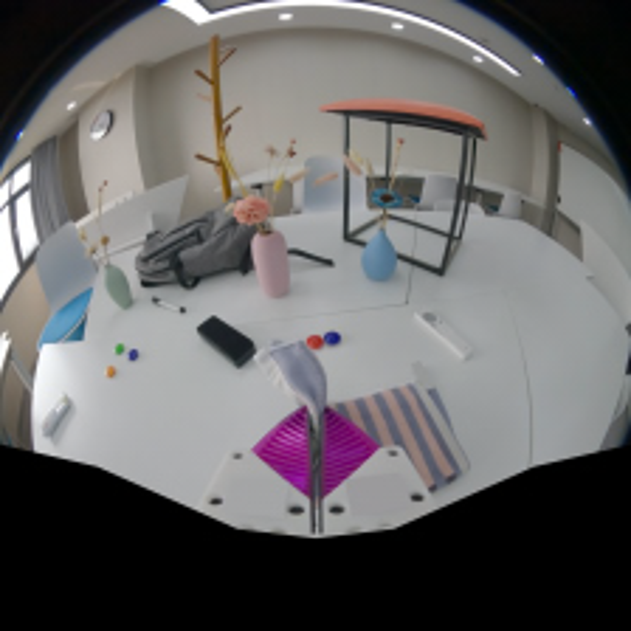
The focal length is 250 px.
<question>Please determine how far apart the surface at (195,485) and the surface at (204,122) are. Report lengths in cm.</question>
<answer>287.3 cm</answer>
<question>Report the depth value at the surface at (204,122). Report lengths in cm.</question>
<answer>174.5 cm</answer>
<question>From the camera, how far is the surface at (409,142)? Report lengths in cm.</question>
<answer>210.6 cm</answer>
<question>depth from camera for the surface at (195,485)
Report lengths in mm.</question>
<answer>252 mm</answer>
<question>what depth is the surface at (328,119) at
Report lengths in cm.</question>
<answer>194.0 cm</answer>
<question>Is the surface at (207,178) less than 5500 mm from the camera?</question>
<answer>yes</answer>
